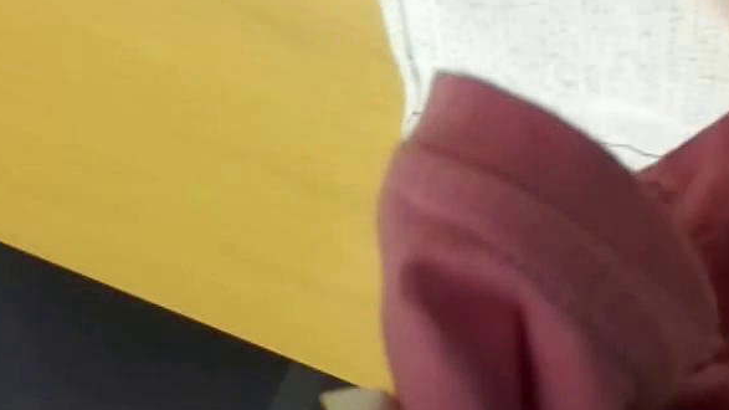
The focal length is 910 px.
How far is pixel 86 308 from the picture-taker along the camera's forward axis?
3.053 feet

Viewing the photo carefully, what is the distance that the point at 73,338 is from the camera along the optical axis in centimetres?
92.5

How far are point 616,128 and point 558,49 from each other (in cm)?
5.0

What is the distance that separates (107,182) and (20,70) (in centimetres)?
11.2

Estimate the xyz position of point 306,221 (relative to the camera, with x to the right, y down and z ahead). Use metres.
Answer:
(-0.040, 0.012, 0.614)

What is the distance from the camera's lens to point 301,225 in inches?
24.53

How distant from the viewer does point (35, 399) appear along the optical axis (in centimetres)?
91.0

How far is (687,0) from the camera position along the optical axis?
0.359m

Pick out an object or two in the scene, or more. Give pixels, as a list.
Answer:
- pink cloth (549,298)

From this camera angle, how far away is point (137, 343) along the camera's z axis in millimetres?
912

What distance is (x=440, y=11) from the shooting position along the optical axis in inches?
16.39

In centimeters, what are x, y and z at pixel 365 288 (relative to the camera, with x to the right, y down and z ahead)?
(0.1, 6.1, 65.7)

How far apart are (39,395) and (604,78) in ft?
2.341

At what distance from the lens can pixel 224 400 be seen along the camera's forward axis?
0.888 metres

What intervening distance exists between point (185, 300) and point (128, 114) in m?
0.252
